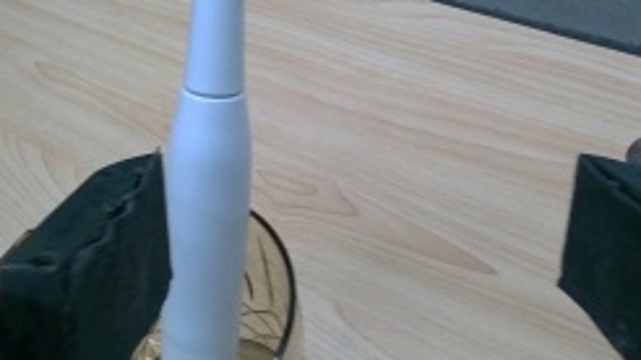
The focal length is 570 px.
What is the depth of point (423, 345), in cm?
24.0
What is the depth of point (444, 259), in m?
0.27
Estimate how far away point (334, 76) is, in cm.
35.5
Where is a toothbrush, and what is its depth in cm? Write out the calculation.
Pixel: (212, 131)
Edge pixels: (170, 139), (249, 142)
Size in pixels = √((249 - 170)² + (142 - 139)²) = 79 px
Real size ≈ 2.0 cm
Depth = focal length · real size / size in pixels = 570 · 2.0 / 79 = 14.4 cm
